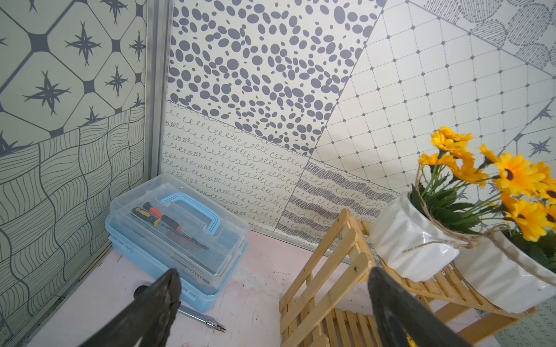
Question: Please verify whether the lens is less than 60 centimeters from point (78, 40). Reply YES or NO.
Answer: YES.

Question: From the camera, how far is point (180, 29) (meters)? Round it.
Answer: 0.40 meters.

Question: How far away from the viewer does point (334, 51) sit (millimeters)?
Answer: 399 millimeters.

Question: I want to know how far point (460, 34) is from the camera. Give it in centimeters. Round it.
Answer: 37 centimeters.

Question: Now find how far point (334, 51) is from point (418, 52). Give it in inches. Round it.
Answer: 6 inches.

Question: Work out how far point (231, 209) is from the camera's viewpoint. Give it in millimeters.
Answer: 612 millimeters.

